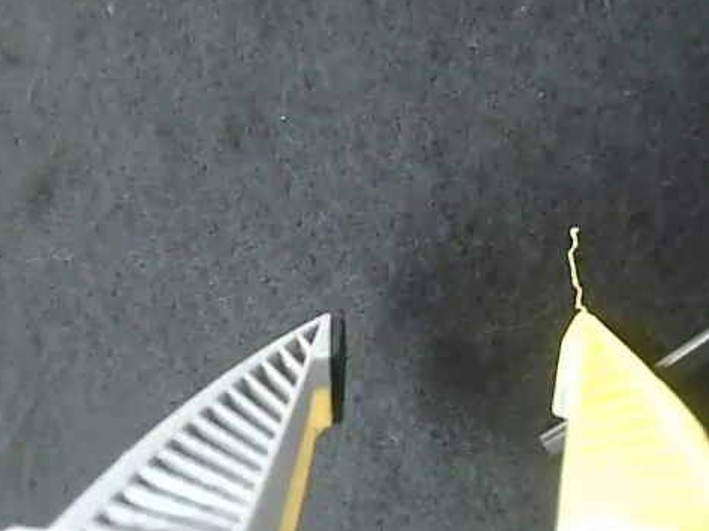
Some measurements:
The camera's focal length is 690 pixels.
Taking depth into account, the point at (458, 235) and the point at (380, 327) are 2.5 cm apart.
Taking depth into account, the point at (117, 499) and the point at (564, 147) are 9.5 cm apart.
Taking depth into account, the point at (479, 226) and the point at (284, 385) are 5.2 cm apart.
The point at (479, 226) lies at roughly 13.5 cm from the camera.
